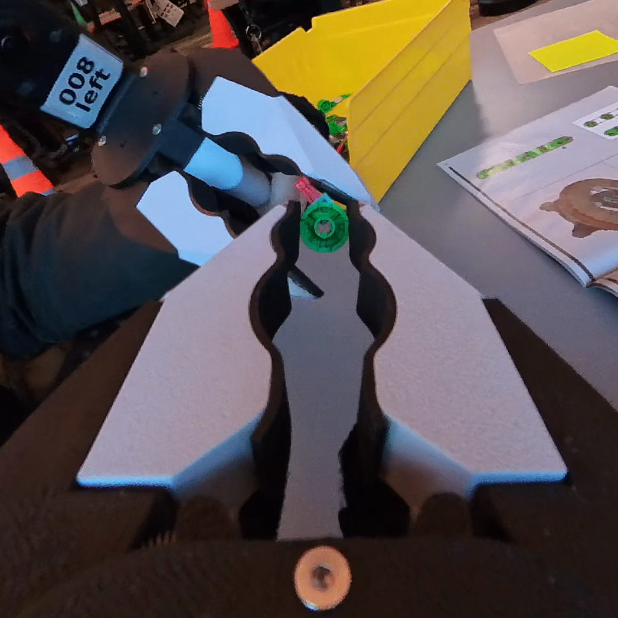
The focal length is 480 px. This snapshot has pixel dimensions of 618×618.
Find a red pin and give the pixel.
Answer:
(307, 189)

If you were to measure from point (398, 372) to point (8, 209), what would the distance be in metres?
0.433

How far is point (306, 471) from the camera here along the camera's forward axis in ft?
0.824

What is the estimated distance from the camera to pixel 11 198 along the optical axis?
2388 mm

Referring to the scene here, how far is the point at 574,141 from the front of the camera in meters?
0.360

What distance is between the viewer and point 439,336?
86 mm

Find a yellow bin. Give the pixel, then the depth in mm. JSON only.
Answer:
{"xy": [402, 73], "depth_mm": 378}

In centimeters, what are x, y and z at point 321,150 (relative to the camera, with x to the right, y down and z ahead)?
(0.5, -5.9, 16.7)

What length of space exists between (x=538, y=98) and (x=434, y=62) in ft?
0.354

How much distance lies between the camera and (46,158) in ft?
10.464

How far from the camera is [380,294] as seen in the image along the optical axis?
0.098 m

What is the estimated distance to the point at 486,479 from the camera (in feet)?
0.217

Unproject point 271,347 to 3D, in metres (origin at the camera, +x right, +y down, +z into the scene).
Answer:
(-0.006, 0.006, 0.086)

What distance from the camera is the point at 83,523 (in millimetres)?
64
